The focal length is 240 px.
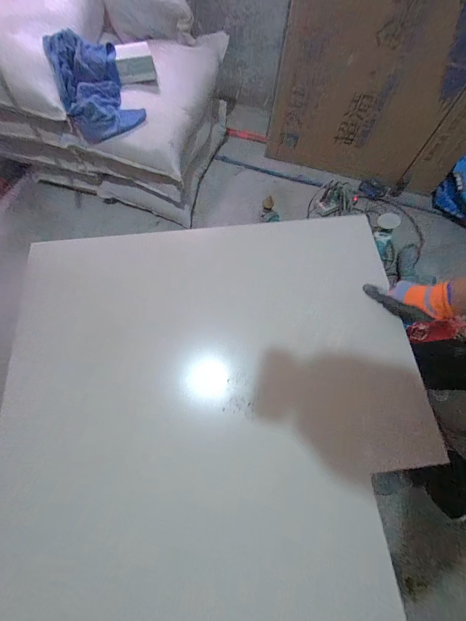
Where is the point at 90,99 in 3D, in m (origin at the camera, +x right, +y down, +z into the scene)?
(-0.409, -0.606, 0.680)

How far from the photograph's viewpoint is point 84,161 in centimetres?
82.2

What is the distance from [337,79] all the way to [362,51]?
92mm

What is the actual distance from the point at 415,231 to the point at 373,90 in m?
0.55

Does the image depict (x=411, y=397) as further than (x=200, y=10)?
No

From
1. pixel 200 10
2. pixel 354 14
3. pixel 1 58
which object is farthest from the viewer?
pixel 200 10

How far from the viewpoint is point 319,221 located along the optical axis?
1.866 ft

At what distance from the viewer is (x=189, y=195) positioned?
95.8 cm

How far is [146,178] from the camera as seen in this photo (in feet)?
2.74

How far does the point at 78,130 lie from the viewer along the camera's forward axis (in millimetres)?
711

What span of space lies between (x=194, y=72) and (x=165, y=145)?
397mm

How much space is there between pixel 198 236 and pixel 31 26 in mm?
755

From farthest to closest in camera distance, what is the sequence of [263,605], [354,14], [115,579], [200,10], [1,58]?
[200,10] → [354,14] → [1,58] → [263,605] → [115,579]

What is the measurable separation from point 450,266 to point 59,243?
1385 mm

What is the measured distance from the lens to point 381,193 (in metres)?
1.03

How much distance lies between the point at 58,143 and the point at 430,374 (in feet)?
4.21

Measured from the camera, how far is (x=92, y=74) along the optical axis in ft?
2.25

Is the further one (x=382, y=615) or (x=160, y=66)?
(x=160, y=66)

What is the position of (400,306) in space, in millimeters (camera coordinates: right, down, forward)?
(332, -8, 469)

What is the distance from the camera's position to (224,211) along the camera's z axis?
41.70 inches

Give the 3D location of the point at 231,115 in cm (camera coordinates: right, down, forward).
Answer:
(-0.5, -96.0, 116.3)

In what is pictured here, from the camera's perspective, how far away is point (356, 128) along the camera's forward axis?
3.184 ft

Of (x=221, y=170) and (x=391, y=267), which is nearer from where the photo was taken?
(x=391, y=267)
